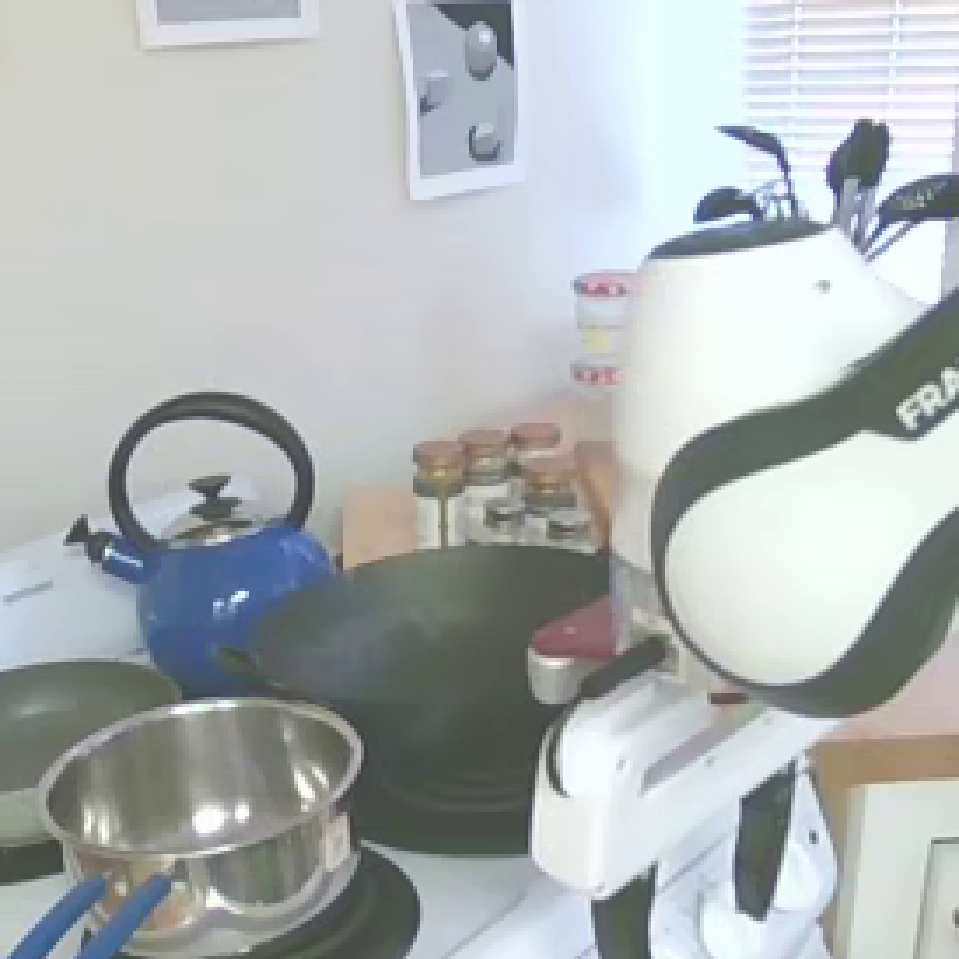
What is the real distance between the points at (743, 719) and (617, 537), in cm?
10.5
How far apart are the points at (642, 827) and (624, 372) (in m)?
0.189
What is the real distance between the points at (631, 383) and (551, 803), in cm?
17.4
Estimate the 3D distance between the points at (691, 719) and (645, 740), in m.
0.031
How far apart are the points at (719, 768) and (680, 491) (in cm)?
20.5
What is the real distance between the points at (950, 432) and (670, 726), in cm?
21.8
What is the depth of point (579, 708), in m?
0.549
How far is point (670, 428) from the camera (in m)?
0.527
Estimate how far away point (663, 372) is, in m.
0.522
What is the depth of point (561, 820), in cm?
56.7
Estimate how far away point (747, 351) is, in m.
0.503
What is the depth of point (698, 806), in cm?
60.3
